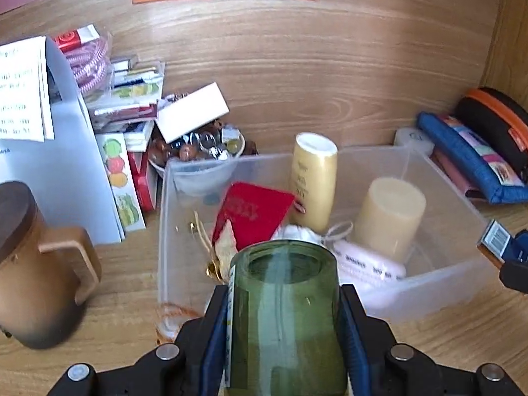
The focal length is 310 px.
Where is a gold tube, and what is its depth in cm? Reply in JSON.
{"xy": [315, 179], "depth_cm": 24.3}
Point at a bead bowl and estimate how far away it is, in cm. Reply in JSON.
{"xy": [201, 152], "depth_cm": 30.4}
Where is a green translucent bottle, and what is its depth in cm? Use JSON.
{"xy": [287, 333], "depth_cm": 8.4}
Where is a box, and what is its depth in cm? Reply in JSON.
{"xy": [495, 238], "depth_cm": 15.6}
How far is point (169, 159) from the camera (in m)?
0.29
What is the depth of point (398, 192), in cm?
25.9
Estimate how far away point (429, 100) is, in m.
0.44
